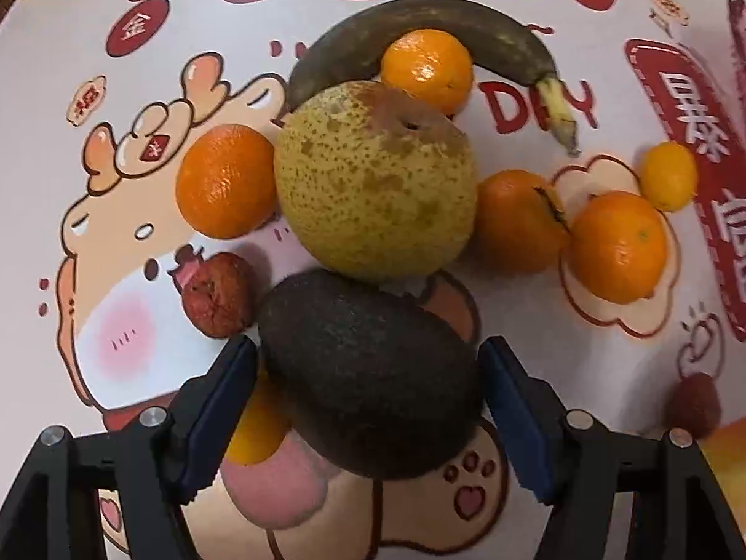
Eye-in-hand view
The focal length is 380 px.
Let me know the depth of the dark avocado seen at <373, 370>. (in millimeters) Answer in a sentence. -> From where the picture was taken, the dark avocado seen at <373, 370> is about 92 mm away.
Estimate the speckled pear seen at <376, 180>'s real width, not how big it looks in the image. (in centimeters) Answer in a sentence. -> To fit around the speckled pear seen at <376, 180>, the fingers should spread 6.2 cm.
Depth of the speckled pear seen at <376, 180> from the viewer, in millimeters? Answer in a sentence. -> The speckled pear seen at <376, 180> has a depth from the camera of 99 mm.
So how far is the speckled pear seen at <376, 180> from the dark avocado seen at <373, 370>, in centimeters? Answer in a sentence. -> The direct distance between the speckled pear seen at <376, 180> and the dark avocado seen at <373, 370> works out to 4.9 cm.
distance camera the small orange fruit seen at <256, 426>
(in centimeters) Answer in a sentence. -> Seen from the camera, the small orange fruit seen at <256, 426> lies at a depth of 11.7 cm.
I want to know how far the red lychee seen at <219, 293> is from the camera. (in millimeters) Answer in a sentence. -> The depth of the red lychee seen at <219, 293> is 125 mm.
